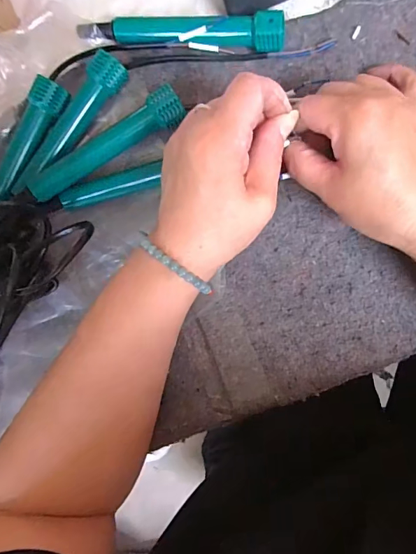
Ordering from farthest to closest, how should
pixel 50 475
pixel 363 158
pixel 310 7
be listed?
pixel 310 7 → pixel 50 475 → pixel 363 158

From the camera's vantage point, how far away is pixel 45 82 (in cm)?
30.0

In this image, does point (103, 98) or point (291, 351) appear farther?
point (103, 98)

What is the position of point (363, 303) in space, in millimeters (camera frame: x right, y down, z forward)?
(105, 18, 258)

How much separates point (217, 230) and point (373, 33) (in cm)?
18.3

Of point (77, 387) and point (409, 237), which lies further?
point (77, 387)

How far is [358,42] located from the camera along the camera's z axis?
0.890ft

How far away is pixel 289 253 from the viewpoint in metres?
0.27

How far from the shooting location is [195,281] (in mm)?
236

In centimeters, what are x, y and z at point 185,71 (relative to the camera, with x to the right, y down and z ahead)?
(-1.4, -14.8, 30.2)

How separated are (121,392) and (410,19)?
0.31 metres

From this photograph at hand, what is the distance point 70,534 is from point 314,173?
0.26 metres

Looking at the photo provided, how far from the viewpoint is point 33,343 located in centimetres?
31.6

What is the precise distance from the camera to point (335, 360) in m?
0.26

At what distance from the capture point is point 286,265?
0.27 meters

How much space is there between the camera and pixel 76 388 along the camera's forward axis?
0.788ft

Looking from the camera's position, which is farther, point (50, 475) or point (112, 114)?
point (112, 114)

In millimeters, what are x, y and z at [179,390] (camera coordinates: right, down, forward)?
(-20, 83, 288)

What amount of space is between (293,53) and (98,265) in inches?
8.10

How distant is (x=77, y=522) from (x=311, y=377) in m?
0.17

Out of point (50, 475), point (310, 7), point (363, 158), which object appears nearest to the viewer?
point (363, 158)

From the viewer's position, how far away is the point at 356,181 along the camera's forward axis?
0.686 feet

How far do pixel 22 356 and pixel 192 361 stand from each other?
131mm
